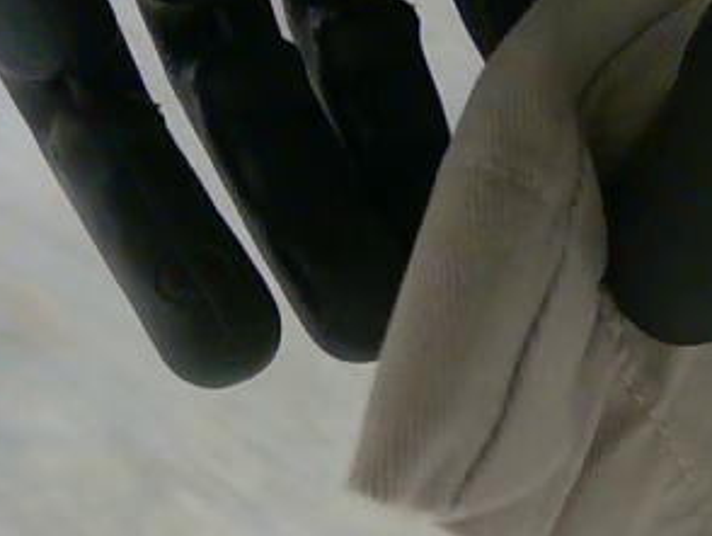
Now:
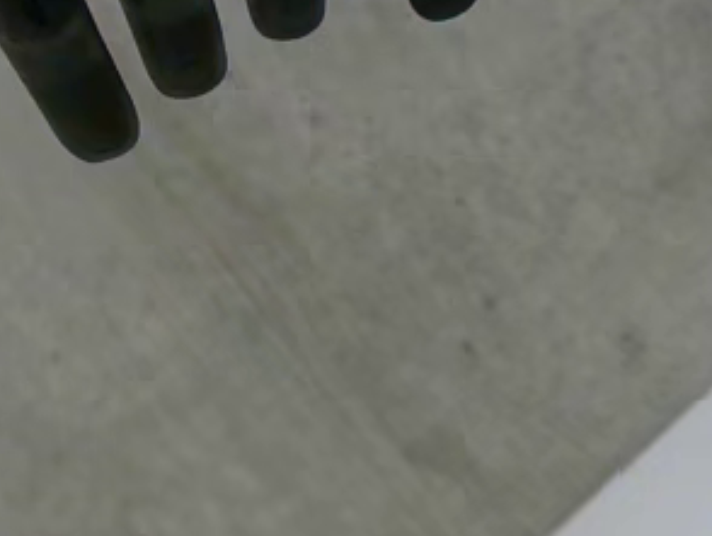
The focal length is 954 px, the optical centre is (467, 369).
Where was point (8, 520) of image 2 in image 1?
[217, 438]
